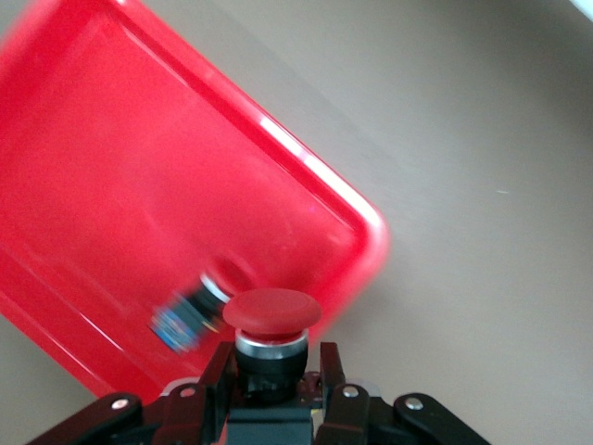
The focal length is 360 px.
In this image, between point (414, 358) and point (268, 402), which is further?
point (414, 358)

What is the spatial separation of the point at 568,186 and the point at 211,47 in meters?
0.309

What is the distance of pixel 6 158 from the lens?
311 millimetres

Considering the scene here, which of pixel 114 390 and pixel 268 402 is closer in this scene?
pixel 268 402

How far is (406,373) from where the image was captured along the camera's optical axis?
0.305 metres

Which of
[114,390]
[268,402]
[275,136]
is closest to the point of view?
[268,402]

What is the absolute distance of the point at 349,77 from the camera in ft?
0.944

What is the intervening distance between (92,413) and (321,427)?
0.218 ft

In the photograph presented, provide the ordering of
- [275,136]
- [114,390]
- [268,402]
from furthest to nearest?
[114,390]
[275,136]
[268,402]

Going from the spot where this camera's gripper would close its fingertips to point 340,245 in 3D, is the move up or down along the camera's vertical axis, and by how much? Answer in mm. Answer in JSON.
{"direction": "up", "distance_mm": 47}

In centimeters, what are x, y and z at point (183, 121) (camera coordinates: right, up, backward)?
(-9.6, 8.7, -29.9)

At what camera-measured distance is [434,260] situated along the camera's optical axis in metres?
0.296

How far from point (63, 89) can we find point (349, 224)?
26.9 cm

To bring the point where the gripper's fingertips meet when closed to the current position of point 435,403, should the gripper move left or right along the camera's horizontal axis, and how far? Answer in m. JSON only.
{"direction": "right", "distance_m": 0.052}

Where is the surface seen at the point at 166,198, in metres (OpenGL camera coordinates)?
(-0.113, 0.024, -0.305)

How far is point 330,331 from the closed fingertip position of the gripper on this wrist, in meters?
0.149

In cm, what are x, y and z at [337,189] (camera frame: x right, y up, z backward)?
(2.8, 2.7, -26.8)

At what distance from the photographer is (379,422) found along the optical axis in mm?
108

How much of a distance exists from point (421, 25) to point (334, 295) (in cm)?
22.2

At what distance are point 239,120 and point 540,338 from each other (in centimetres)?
30.5

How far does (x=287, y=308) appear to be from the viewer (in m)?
0.142

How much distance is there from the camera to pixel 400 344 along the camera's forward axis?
303 mm

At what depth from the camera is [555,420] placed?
0.300 metres

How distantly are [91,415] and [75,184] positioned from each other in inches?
10.37

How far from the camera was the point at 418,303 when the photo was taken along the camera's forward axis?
0.982 ft

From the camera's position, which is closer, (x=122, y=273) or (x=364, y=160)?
(x=364, y=160)

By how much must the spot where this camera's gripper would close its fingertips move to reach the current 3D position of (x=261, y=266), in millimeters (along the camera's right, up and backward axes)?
(-22, 28, -140)
